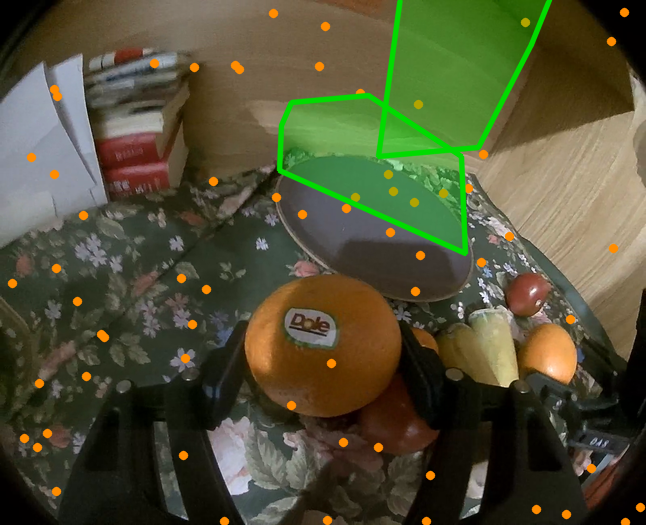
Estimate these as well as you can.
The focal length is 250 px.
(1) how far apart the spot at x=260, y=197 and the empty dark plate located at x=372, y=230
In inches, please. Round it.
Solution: The distance from the spot at x=260, y=197 to the empty dark plate located at x=372, y=230 is 4 inches.
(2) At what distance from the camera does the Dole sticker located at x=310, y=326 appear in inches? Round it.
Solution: The camera is separated from the Dole sticker located at x=310, y=326 by 3 inches.
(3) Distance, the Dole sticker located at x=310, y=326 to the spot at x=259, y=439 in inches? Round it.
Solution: The distance of the Dole sticker located at x=310, y=326 from the spot at x=259, y=439 is about 3 inches.
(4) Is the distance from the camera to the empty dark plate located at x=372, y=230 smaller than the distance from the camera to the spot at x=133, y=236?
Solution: No.
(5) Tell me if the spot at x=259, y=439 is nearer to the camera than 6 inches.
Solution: Yes.
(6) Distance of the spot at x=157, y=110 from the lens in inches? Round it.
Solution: In this image, the depth of the spot at x=157, y=110 is roughly 5 inches.
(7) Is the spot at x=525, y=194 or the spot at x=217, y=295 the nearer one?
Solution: Of the spot at x=525, y=194 and the spot at x=217, y=295, nearest the camera position is the spot at x=217, y=295.
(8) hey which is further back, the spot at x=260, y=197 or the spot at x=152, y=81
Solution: Given the spot at x=260, y=197 and the spot at x=152, y=81, the farther one from the lens is the spot at x=260, y=197.
